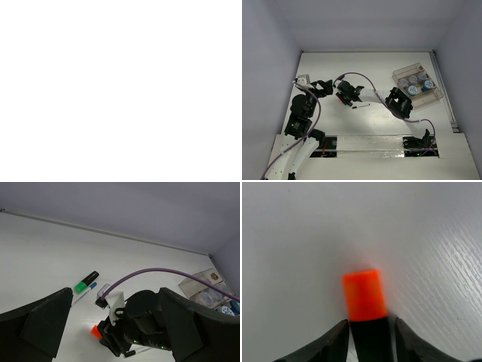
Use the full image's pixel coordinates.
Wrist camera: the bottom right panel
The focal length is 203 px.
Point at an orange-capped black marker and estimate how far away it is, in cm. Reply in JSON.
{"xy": [363, 294], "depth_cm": 13.4}
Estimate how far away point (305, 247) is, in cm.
14.0
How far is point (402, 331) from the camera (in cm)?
11.3
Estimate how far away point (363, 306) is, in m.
0.135
